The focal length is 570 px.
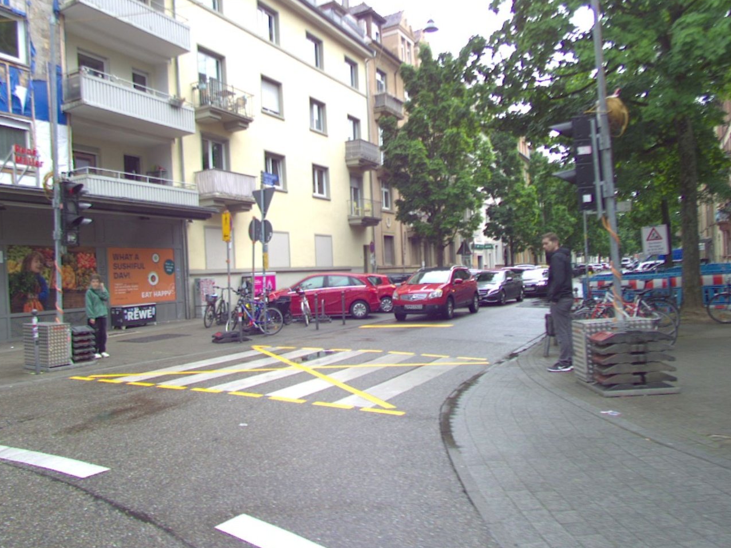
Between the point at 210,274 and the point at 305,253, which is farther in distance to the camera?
the point at 305,253

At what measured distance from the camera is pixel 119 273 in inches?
676

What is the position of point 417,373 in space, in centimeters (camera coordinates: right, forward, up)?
(78, 883, -148)

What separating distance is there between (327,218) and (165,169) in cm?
1086

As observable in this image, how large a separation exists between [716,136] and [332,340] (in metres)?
10.9

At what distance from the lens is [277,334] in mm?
14096

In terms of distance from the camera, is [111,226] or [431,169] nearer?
[111,226]

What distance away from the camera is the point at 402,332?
14.7 meters

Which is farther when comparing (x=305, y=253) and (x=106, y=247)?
(x=305, y=253)

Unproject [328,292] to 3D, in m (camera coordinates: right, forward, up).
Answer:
(-1.27, 18.97, -0.60)

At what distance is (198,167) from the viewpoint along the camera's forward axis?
2075 cm

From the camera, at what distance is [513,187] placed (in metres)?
45.0

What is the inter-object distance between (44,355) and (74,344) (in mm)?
589

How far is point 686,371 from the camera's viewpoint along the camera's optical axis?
654 centimetres

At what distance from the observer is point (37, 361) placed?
901 centimetres

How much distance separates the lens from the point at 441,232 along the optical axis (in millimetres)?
29190

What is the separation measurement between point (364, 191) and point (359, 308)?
15390 millimetres

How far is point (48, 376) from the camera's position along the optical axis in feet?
30.0

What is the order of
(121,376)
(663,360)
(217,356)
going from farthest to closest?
(217,356) → (121,376) → (663,360)

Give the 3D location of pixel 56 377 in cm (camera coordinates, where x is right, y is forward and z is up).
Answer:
(-512, 908, -167)

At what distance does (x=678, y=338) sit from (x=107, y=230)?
15.4 metres

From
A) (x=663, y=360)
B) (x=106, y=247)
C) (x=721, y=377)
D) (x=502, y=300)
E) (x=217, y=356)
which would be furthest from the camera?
(x=502, y=300)

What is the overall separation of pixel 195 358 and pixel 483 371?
5498 millimetres
